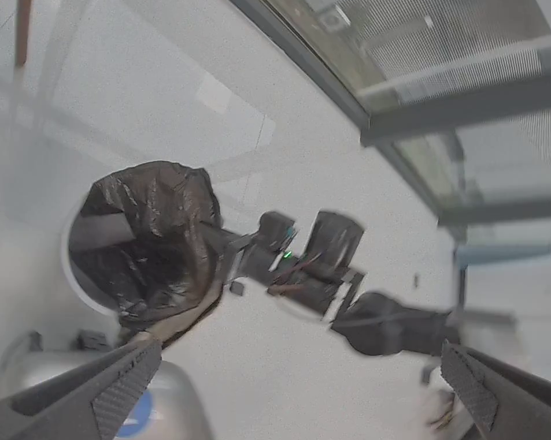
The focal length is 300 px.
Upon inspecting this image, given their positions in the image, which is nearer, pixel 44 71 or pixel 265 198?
pixel 44 71

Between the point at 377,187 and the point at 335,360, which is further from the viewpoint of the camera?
the point at 377,187

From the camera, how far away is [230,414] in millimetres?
862

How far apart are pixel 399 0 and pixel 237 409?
146.1 centimetres

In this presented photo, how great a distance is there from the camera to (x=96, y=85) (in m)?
0.608

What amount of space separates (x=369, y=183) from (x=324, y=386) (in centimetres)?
102.5

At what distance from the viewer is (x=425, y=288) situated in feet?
7.165

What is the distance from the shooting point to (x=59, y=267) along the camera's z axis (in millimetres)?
573

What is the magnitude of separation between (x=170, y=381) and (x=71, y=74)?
27.16 inches

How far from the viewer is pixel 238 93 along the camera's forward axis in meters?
0.913

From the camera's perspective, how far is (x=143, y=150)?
0.704m

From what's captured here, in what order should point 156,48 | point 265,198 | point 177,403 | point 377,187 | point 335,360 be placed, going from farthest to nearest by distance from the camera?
point 377,187 → point 335,360 → point 265,198 → point 156,48 → point 177,403

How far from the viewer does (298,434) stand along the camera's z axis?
42.70 inches

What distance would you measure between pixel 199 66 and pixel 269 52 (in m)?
0.332

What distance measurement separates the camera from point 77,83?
577 mm

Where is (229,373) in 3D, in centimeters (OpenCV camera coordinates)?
(-14.5, 47.4, 86.8)

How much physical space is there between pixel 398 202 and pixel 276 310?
1184mm

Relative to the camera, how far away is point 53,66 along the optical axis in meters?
0.532

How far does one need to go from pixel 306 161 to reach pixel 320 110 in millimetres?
266

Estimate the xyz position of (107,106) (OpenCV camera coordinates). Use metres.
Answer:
(-0.405, -0.265, 0.633)

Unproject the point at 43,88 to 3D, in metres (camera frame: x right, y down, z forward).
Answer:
(-0.515, -0.281, 0.525)

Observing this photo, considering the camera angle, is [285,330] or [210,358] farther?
[285,330]

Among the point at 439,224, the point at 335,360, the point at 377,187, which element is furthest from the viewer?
the point at 439,224
